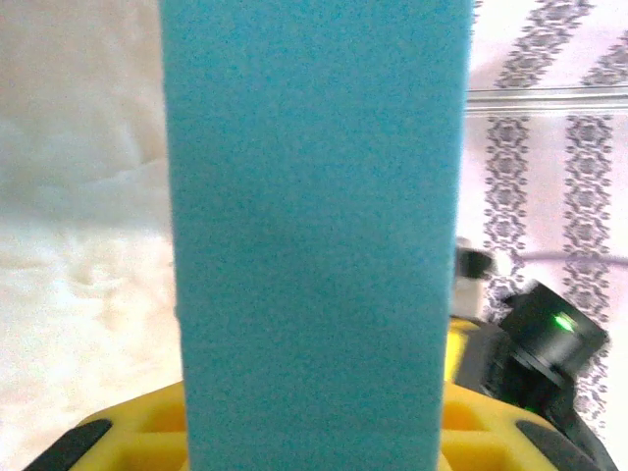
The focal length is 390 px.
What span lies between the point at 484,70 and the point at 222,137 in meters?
0.720

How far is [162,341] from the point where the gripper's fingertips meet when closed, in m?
0.184

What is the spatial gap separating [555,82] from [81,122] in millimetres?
752

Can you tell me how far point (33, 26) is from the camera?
5.99 inches

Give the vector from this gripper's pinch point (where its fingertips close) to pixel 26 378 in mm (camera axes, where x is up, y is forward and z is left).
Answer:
(-23, 62, 116)

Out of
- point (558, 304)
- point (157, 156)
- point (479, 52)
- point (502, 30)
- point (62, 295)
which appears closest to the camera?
point (62, 295)

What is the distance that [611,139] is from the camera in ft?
2.223

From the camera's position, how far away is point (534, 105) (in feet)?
2.284

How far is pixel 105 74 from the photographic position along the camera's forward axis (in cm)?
19.0

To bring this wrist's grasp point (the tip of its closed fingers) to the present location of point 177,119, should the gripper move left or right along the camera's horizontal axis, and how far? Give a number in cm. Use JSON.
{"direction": "left", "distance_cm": 1.6}

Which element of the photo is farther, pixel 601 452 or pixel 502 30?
pixel 502 30

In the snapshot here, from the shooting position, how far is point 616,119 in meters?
0.678

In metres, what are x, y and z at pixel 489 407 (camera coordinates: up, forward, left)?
(-0.030, 0.068, -0.032)

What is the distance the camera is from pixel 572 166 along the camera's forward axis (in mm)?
689

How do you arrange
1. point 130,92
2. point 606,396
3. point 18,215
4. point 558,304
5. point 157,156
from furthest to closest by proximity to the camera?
point 606,396
point 558,304
point 157,156
point 130,92
point 18,215

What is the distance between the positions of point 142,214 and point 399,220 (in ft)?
0.680

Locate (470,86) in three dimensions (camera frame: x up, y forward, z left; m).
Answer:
(0.276, 0.697, -0.296)

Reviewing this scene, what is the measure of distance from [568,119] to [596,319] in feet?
1.182

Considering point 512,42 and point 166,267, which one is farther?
point 512,42

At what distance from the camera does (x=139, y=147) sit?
0.716 feet

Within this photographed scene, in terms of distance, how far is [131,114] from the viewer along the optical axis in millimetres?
210

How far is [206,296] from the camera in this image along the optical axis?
48 mm

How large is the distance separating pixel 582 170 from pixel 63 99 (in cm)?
79.4

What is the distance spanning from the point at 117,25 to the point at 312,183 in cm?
20.6

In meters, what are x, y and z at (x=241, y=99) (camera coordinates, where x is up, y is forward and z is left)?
(0.016, 0.045, 0.008)

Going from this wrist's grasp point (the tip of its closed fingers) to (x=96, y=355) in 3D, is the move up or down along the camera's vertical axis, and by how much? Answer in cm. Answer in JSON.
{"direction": "down", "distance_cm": 2.5}

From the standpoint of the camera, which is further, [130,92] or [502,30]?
[502,30]
